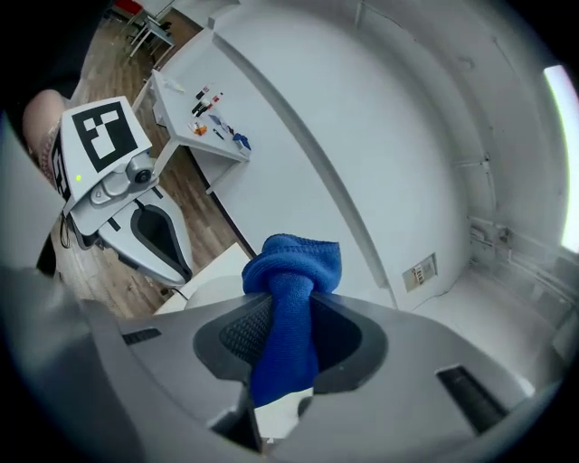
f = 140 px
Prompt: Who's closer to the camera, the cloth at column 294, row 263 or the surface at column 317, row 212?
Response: The cloth at column 294, row 263 sits closer.

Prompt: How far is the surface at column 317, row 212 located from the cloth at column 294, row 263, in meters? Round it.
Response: Looks like 1.53 m.

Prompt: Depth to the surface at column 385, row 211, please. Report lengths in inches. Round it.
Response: It's roughly 52 in from the lens.

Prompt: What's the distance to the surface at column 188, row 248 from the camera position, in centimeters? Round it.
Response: It's 14 cm away.

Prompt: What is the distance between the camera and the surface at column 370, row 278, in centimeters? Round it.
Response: 166 cm, roughly.

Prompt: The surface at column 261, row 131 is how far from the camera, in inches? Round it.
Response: 56 in from the camera.

